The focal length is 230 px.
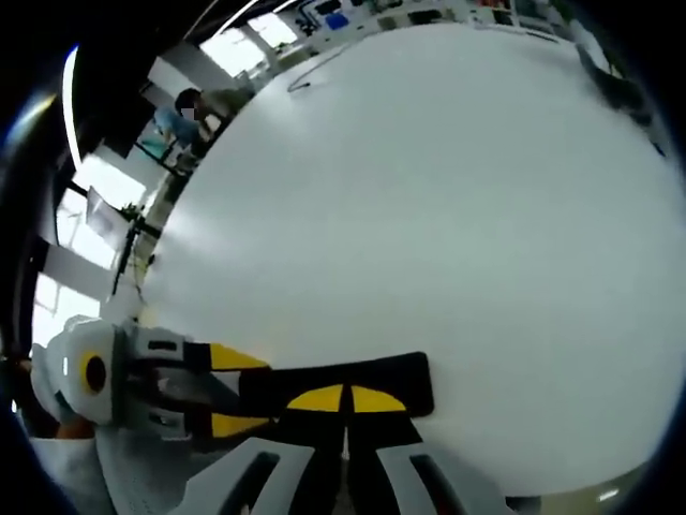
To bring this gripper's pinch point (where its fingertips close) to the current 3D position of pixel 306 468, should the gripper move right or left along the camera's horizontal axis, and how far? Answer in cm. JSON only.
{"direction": "left", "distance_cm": 2.1}

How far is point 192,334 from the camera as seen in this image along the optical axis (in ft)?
0.84

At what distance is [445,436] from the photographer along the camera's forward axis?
0.331ft

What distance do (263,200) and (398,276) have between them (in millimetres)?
216

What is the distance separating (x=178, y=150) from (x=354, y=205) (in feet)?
7.61

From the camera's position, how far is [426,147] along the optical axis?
7.14 inches

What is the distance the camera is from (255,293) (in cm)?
21.7

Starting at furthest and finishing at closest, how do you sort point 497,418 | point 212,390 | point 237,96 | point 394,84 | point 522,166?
point 237,96 > point 394,84 > point 212,390 > point 522,166 > point 497,418

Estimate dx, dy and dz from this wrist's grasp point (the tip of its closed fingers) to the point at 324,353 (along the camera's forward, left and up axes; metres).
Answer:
(0.031, 0.026, -0.001)

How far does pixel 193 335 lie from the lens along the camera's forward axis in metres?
0.25

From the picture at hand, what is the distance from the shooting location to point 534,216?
4.58 inches

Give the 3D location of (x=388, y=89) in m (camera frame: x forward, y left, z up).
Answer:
(0.253, -0.067, 0.283)

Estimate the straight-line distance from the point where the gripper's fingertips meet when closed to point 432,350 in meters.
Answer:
0.04

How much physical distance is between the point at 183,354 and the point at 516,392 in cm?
21.0

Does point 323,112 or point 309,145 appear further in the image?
point 323,112

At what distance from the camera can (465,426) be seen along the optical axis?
0.10 metres

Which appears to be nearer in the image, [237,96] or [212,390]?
[212,390]

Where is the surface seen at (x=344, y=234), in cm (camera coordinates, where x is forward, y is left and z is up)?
(18.9, 0.0, 3.5)

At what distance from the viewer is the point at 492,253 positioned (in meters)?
0.13

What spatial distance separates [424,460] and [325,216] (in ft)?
0.66

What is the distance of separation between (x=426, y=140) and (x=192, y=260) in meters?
0.39

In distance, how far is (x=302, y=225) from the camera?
21.8 centimetres

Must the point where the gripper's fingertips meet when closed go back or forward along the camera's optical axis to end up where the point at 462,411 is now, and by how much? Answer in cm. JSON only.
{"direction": "back", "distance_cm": 2.5}

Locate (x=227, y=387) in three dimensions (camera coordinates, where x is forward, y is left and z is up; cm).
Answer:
(17.8, 11.2, -10.7)

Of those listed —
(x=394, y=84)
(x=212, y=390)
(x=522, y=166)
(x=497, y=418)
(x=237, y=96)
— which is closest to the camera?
(x=497, y=418)

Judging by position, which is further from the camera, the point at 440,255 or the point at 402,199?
the point at 402,199

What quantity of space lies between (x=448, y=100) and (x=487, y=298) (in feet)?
0.79
